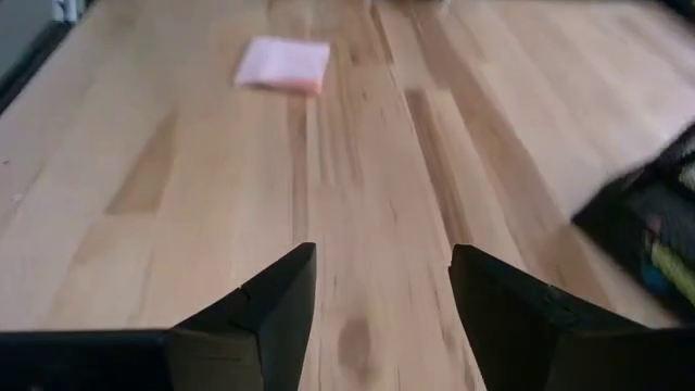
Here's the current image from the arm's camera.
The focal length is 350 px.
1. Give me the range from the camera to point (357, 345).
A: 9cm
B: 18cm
B
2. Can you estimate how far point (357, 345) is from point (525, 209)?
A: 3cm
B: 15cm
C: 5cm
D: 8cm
B
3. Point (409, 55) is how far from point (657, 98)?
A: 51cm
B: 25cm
B
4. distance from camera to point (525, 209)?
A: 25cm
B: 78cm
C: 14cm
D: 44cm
A
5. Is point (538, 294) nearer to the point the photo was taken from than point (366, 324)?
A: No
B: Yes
B
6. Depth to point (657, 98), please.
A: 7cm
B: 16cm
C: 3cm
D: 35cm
D
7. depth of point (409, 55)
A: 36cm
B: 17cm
A
